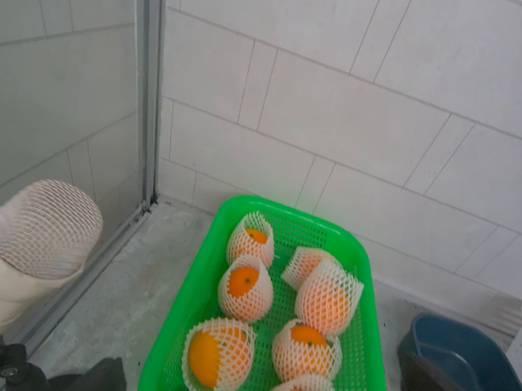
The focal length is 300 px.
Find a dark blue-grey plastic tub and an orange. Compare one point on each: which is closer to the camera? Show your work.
Dark blue-grey plastic tub: at (441, 340), depth ≈ 49.5 cm
Orange: at (244, 277), depth ≈ 41.7 cm
Compare the depths: 41.7 < 49.5
Closer: orange
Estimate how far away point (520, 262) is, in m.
0.528
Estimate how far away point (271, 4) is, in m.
0.417
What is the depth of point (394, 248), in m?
0.577
